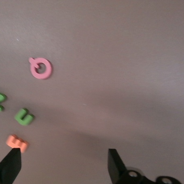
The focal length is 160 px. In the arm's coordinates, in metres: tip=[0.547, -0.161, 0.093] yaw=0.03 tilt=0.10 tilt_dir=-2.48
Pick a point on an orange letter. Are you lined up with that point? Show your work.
Orange letter: pixel (17, 142)
Spot straight below the gripper: (72, 127)
Gap right in the image ≈ -0.096 m
Gap up in the image ≈ -0.026 m
Image right, in the arm's axes = (cos(yaw), sin(yaw)) = (cos(0.03), sin(0.03)) = (1.000, 0.030)
Image up, in the arm's axes = (-sin(yaw), cos(yaw)) = (-0.030, 1.000)
Move = gap right × image right + gap up × image up = -0.096 × (1.000, 0.030) + (-0.026) × (-0.030, 1.000) = (-0.095, -0.029) m
Target = tip + move = (0.547, -0.161) + (-0.095, -0.029) = (0.452, -0.190) m
Length of the move = √((-0.095)² + (-0.029)²) = 0.099 m
Lined up (within 0.02 m)? 0.099 ≥ 0.02, so no
